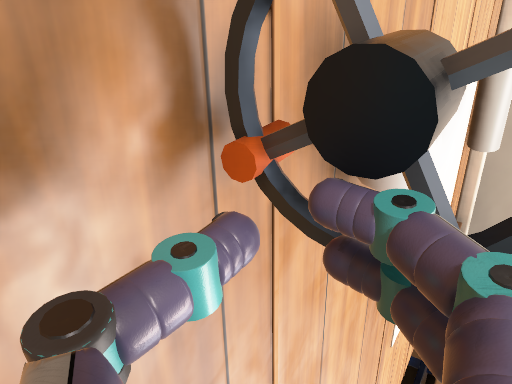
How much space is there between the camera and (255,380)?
10.37 inches

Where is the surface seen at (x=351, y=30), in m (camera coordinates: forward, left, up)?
(0.118, -0.027, 0.046)

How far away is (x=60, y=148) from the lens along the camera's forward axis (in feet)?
0.37

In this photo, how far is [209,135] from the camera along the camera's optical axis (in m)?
0.17

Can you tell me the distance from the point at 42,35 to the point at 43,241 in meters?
0.05

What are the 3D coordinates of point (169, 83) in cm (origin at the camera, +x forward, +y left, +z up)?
(14.2, 3.0, 3.7)

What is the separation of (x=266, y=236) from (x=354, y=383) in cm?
41.5

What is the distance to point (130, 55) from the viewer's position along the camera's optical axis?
126 millimetres

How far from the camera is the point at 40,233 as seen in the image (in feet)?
0.37

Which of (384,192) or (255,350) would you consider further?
(255,350)

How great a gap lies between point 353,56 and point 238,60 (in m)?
0.05

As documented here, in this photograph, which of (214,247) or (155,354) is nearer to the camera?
(214,247)

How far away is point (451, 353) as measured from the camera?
6.2 cm

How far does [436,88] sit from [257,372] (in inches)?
8.71

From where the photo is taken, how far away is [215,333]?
0.678 feet

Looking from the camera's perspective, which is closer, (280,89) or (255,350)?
(280,89)

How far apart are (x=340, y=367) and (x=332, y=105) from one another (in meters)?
0.42

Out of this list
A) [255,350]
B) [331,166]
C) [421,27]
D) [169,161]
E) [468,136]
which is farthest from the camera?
[468,136]

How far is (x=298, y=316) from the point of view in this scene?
30.5cm

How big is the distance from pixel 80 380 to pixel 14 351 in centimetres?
6.3

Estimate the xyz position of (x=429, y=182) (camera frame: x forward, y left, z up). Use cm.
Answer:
(12.3, -5.2, 0.3)

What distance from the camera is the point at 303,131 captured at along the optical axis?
0.14 meters

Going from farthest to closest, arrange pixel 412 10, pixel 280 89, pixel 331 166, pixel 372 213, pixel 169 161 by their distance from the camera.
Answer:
1. pixel 412 10
2. pixel 331 166
3. pixel 280 89
4. pixel 169 161
5. pixel 372 213
